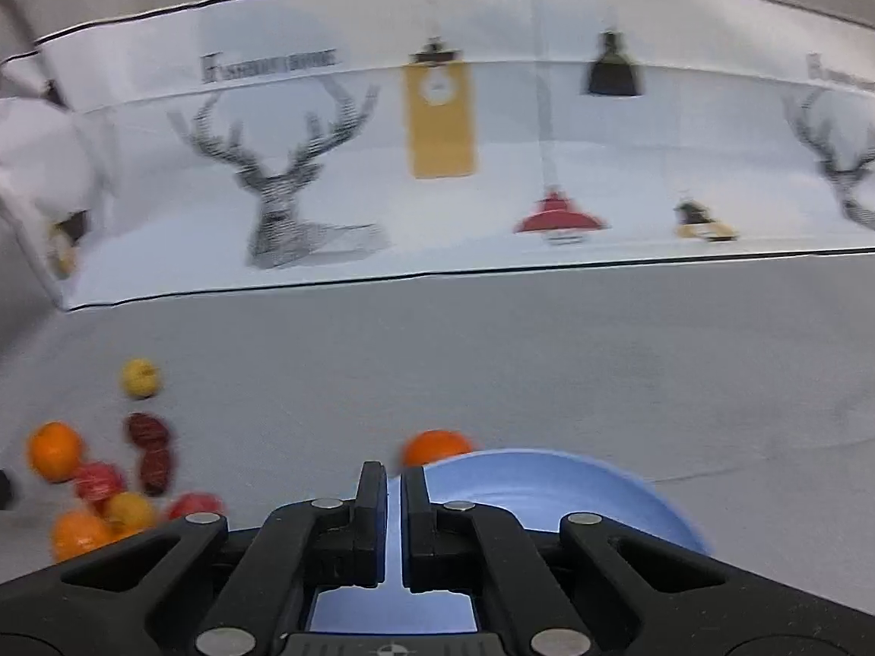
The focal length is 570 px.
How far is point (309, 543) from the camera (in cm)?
8.7
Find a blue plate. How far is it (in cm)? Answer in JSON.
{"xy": [560, 489], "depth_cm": 27.4}
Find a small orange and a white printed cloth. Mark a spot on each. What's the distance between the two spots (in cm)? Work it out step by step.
Small orange: pixel (436, 448), depth ≈ 30.0 cm
White printed cloth: pixel (477, 170), depth ≈ 51.2 cm
Difference across the image ≈ 22.5 cm
Depth difference = 51.2 - 30.0 = 21.2 cm
Distance = √(difference across the image² + depth difference²) = √(22.5² + 21.2²) = 30.9 cm
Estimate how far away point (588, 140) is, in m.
0.500
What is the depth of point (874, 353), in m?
0.332
